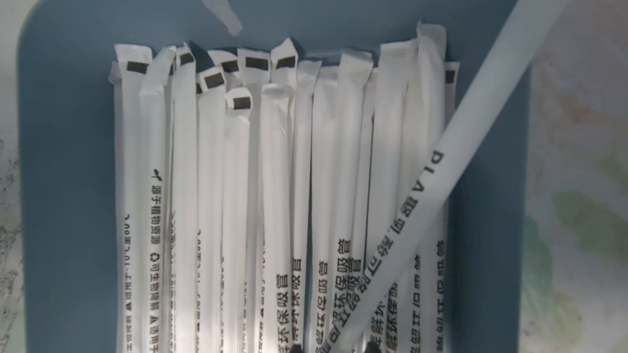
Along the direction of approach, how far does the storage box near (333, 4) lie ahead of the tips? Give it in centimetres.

about 6.4 centimetres

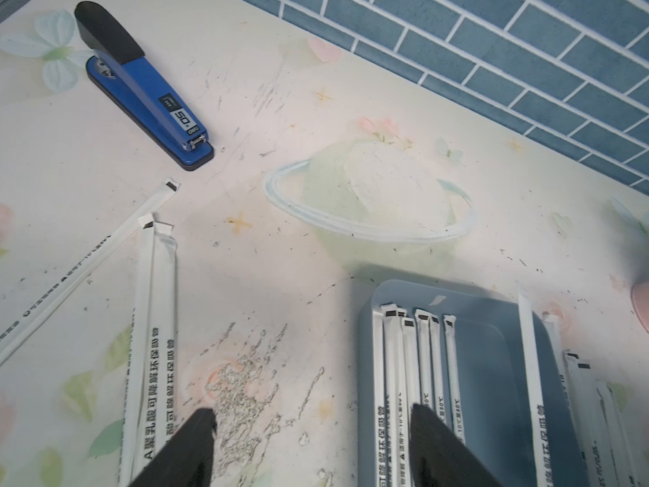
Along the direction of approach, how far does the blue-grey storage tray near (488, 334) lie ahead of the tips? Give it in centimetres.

about 17.0 centimetres

